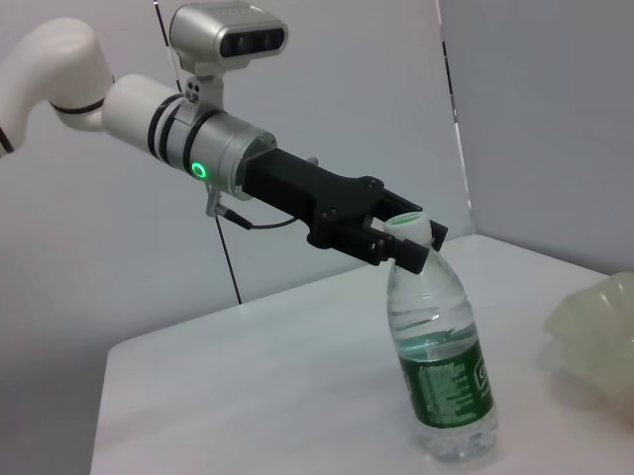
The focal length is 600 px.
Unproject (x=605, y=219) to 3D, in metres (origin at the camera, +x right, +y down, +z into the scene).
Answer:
(0.336, -0.024, 0.722)

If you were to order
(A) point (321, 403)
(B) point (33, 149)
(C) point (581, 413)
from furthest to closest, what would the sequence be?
(B) point (33, 149)
(A) point (321, 403)
(C) point (581, 413)

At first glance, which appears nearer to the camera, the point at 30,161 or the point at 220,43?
the point at 220,43

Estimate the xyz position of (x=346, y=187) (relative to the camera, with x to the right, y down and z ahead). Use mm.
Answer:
(16, -37, 435)

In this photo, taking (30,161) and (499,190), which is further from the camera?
(499,190)

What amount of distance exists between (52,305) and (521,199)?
0.675 meters

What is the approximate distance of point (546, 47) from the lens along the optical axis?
72.9cm

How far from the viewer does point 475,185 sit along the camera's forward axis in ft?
3.192

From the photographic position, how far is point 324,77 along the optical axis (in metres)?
0.889

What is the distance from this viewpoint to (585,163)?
28.51 inches

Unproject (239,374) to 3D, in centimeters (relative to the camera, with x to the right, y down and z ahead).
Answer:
(-9.5, 15.3, 67.5)

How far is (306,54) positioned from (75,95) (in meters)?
0.475

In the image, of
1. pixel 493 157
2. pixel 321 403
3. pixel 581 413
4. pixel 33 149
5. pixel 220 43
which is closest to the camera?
pixel 220 43

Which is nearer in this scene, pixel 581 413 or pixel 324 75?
pixel 581 413

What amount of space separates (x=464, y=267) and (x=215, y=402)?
407 millimetres

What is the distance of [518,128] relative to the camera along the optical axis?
825 mm

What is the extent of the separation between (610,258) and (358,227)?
45.8 cm

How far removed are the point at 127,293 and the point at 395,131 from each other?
0.471 meters

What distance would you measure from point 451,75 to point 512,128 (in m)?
0.161

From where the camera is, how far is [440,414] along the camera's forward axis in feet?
1.412

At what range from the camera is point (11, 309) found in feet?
2.686

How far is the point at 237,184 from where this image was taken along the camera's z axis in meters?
0.443

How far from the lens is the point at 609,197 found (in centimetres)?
70.5
